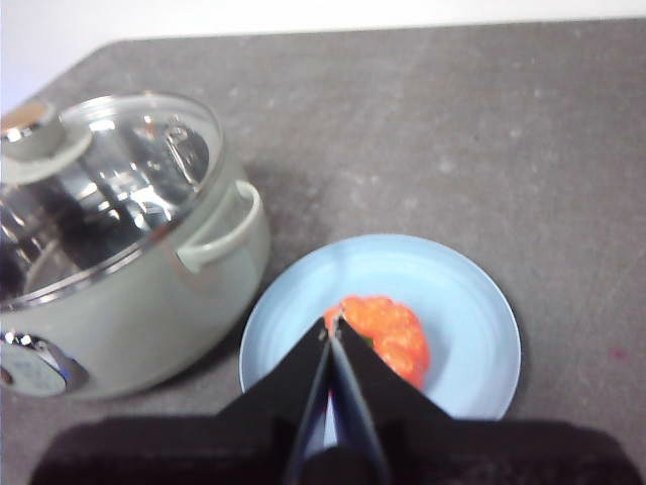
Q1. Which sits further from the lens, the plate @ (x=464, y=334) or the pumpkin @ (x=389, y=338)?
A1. the plate

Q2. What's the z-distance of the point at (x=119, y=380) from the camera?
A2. approx. 31.2 cm

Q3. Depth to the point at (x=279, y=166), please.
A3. approx. 53.4 cm

